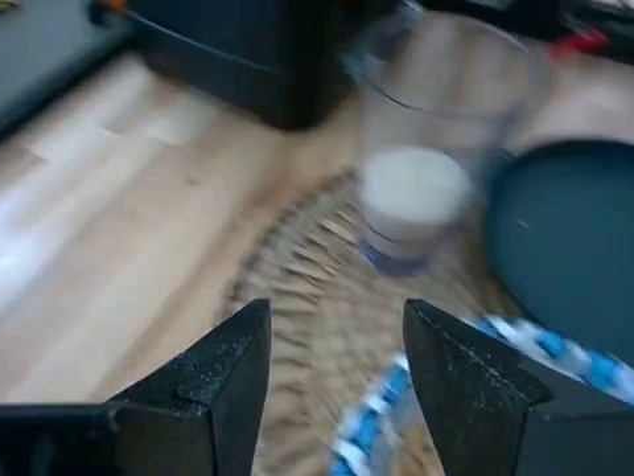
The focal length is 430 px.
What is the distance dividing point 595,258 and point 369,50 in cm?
22.1

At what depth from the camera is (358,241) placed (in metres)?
0.308

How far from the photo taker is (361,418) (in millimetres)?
205

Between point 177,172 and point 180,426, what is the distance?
338 millimetres

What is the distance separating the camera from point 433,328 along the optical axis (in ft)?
0.286

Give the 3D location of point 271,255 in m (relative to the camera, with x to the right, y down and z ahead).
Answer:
(-0.033, 0.013, 0.307)

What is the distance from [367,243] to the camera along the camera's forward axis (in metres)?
0.287

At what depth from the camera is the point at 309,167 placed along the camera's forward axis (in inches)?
14.36

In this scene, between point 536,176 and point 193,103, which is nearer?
point 536,176

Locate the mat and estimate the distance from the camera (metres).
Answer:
(309,298), 0.291 metres

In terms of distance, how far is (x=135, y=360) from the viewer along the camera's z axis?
0.885 ft

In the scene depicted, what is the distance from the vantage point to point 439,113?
0.603 feet

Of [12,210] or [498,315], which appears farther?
[12,210]

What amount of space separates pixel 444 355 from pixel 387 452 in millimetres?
161

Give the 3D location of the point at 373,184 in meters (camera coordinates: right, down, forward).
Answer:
(0.031, -0.030, 0.242)

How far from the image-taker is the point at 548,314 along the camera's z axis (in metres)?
0.279

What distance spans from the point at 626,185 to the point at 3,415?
0.409 meters

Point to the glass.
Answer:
(428, 158)
